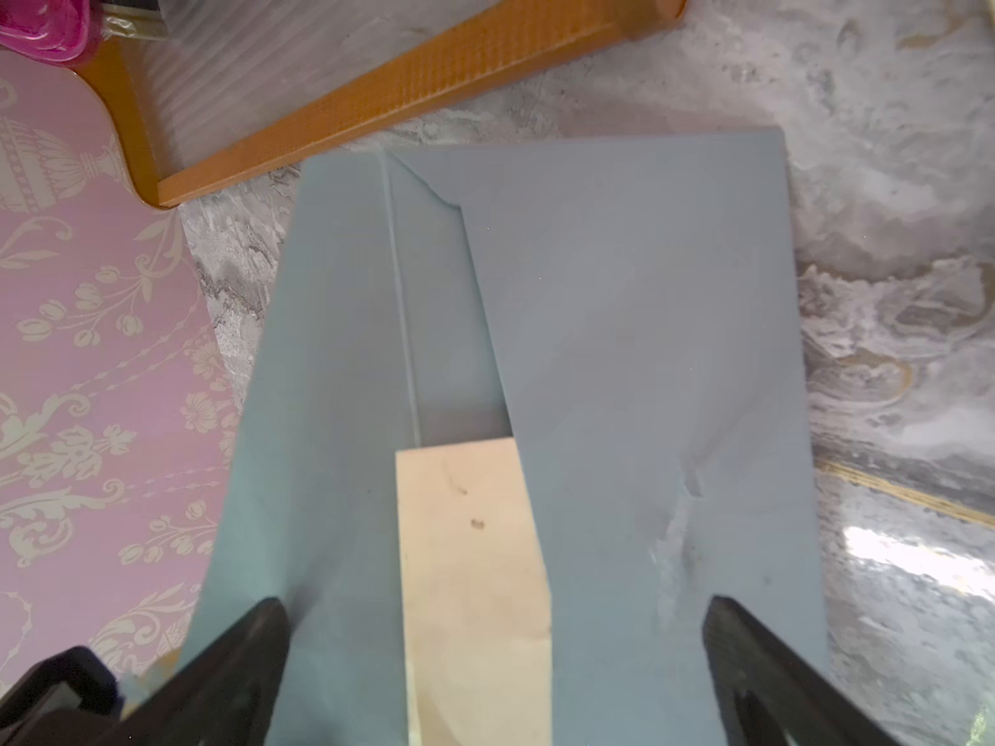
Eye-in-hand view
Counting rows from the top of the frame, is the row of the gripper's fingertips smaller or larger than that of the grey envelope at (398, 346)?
The row number is larger for the gripper's fingertips.
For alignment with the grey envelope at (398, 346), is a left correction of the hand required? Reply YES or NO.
YES
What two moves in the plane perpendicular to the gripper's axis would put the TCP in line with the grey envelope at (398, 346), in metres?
You'd move 0.025 m to the left and 0.045 m up.
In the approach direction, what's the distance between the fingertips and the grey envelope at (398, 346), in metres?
It's 0.040 m.
